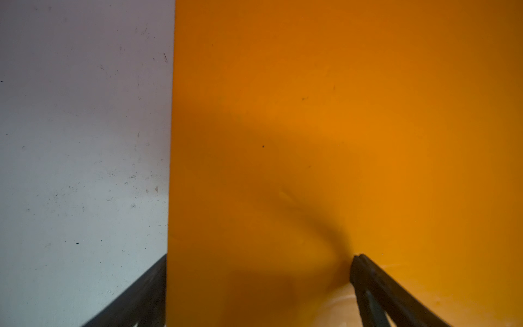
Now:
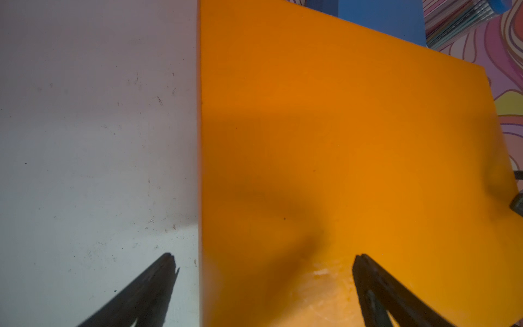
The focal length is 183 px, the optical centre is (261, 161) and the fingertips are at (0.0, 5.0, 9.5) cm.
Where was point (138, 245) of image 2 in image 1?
[113, 200]
